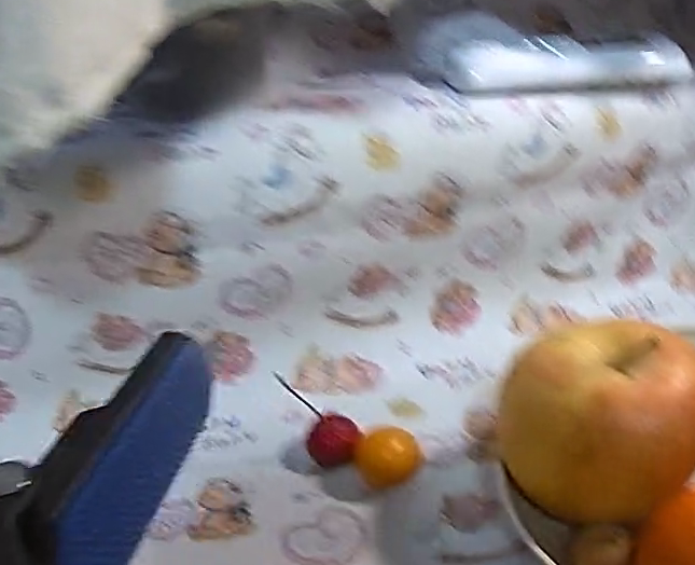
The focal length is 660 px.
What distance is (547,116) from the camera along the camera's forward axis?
1.062 ft

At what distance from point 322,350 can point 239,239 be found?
3.48 inches

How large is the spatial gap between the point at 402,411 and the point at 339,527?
0.083 m

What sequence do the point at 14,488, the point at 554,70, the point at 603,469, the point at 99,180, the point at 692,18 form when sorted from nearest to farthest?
the point at 14,488 < the point at 603,469 < the point at 99,180 < the point at 554,70 < the point at 692,18

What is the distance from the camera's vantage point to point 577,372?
22.6 cm

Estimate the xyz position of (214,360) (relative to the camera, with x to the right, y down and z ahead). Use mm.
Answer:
(-70, 42, 345)

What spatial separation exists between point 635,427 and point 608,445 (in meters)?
0.011

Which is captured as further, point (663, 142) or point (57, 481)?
point (663, 142)

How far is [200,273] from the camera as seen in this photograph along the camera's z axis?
0.306 metres

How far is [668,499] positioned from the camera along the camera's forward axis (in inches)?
8.21

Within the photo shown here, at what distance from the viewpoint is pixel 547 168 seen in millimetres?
337

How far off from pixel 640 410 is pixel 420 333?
178 mm

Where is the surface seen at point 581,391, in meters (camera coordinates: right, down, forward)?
(0.079, 0.040, 0.218)

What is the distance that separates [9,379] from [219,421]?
0.366 feet

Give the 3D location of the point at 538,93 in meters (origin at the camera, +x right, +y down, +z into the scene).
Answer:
(0.099, -0.098, 0.324)

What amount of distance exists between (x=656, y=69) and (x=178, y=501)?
0.333 m

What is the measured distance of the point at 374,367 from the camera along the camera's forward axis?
0.369 metres

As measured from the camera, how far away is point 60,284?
290 millimetres

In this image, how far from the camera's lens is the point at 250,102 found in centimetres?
31.6

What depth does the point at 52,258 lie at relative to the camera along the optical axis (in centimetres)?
28.3

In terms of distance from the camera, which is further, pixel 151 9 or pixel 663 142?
pixel 663 142

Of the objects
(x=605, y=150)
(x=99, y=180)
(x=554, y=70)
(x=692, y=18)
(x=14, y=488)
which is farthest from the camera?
(x=692, y=18)

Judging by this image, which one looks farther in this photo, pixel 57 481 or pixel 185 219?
pixel 185 219
